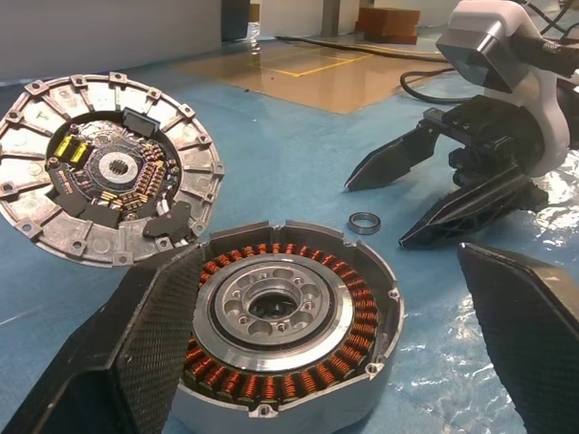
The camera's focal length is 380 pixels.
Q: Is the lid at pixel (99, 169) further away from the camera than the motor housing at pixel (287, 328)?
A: yes
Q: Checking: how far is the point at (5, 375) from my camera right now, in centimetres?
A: approx. 14.2 centimetres
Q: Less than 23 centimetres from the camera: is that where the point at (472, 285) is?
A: yes
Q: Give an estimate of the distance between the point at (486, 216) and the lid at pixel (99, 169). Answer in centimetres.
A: approx. 20.3 centimetres
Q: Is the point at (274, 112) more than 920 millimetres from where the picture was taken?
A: no
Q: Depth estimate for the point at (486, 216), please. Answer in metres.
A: approx. 0.215 metres
